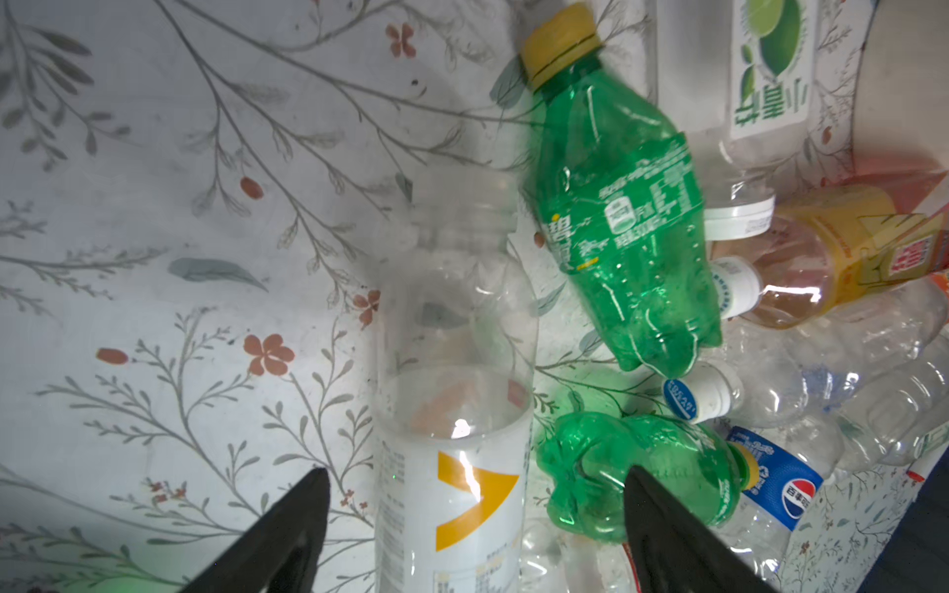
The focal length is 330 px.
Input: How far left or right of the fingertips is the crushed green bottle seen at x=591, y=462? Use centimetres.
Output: right 6.0 centimetres
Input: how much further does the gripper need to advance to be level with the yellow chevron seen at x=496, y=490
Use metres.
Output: 0.018 metres
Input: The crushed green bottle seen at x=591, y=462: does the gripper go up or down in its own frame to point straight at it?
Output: down
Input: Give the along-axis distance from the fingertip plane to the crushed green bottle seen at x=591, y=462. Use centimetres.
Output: 5.3 centimetres
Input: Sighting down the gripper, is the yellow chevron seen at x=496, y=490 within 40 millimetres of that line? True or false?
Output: true
